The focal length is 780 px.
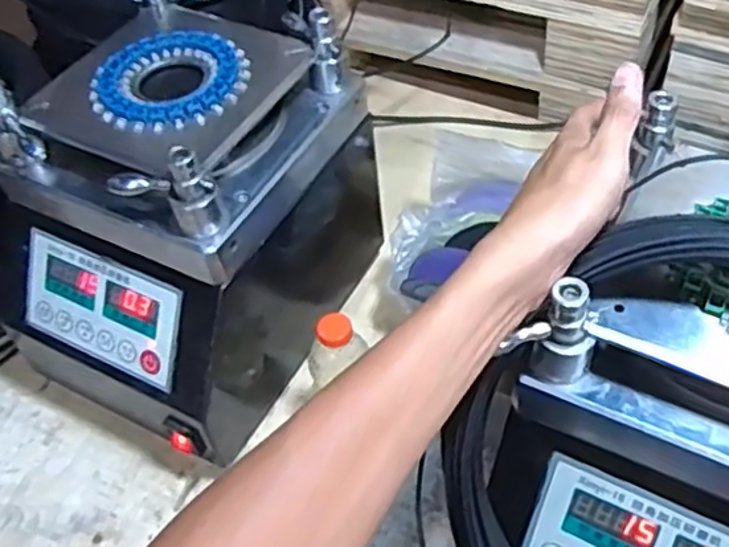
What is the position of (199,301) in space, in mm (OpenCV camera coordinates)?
(-120, 20, 581)

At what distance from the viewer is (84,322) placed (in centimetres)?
64.5

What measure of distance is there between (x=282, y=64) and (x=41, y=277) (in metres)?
0.260

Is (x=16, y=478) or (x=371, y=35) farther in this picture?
(x=371, y=35)

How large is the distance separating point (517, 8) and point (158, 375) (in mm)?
656

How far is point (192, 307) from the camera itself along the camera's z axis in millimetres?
584

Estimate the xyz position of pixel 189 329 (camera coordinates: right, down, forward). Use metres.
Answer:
(-0.128, 0.041, 0.588)

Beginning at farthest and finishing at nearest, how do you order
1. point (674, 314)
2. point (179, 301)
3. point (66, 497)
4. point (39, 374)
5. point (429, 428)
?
point (39, 374), point (66, 497), point (179, 301), point (674, 314), point (429, 428)

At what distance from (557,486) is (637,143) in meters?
0.233

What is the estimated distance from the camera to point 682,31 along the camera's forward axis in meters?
0.877

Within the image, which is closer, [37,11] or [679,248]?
[679,248]

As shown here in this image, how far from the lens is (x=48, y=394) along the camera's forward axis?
0.763 metres

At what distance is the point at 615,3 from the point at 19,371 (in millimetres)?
777

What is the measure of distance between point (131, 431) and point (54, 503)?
83mm

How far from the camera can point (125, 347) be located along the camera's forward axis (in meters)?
0.629

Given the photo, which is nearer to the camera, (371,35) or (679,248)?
(679,248)

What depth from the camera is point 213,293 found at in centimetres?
57.1

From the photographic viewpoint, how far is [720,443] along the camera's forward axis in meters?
0.410

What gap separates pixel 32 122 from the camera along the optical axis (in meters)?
0.602

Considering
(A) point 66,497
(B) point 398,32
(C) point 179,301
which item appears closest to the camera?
(C) point 179,301

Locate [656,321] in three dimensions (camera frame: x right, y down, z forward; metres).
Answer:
(0.162, 0.026, 0.427)

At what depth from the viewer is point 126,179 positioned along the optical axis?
542mm

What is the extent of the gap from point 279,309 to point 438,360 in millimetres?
475
